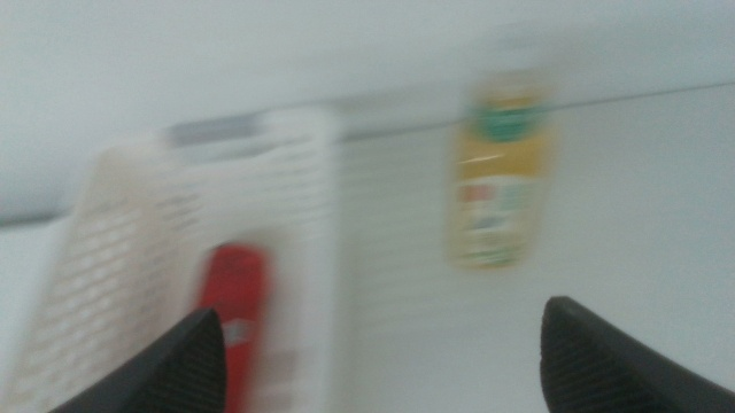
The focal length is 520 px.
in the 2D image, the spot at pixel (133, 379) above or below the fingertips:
below
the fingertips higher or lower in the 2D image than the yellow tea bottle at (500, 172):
lower
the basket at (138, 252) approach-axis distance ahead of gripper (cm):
25.9
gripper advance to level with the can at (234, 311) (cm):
25.1
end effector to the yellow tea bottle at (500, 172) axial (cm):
20.8
